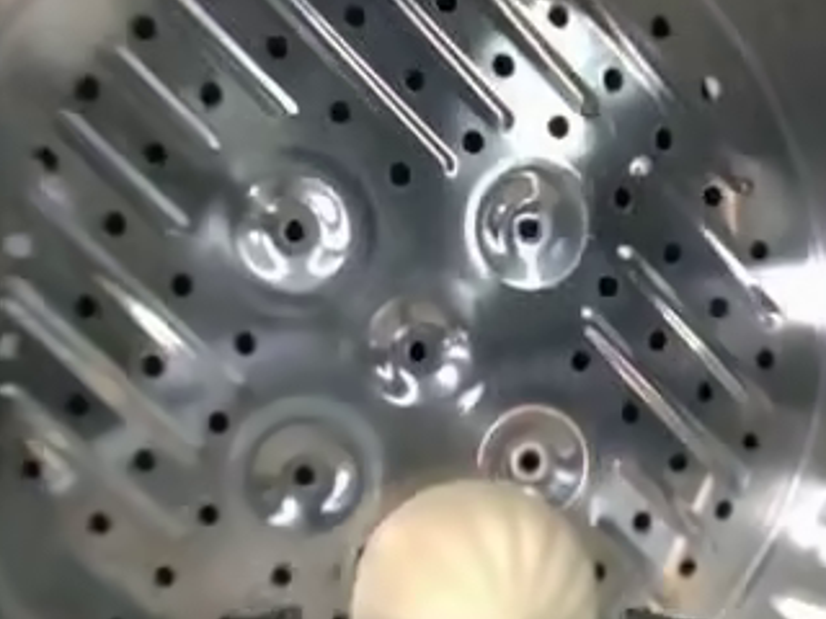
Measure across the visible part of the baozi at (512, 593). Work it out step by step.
Real span: about 7.3 cm
Edge pixels: (352, 593), (600, 593)
Apparent span = 600 - 352 = 248 px
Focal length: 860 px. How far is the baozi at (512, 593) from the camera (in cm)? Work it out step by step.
Distance from the camera = focal length * real span / apparent span = 860 * 7.3 / 248 = 25.3 cm
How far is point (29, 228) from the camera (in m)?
0.237
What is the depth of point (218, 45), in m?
0.240
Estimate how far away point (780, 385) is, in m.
0.284
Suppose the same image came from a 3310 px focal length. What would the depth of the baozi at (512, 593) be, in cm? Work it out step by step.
Distance from the camera = focal length * real span / apparent span = 3310 * 7.3 / 248 = 97.4 cm
